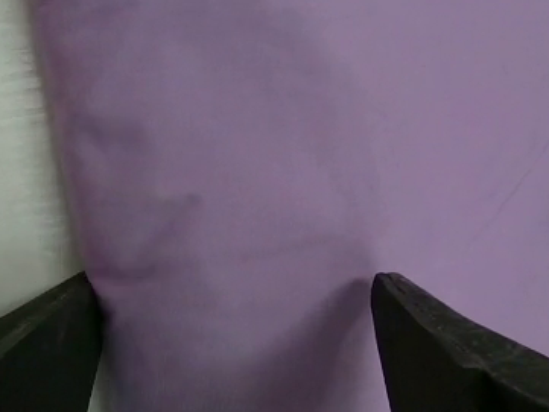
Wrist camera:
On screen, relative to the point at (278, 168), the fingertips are lower.
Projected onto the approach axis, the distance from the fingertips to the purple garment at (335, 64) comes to 3.5 cm.
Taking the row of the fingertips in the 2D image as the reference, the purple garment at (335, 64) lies above it.
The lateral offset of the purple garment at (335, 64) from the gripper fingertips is 2.4 cm to the right.
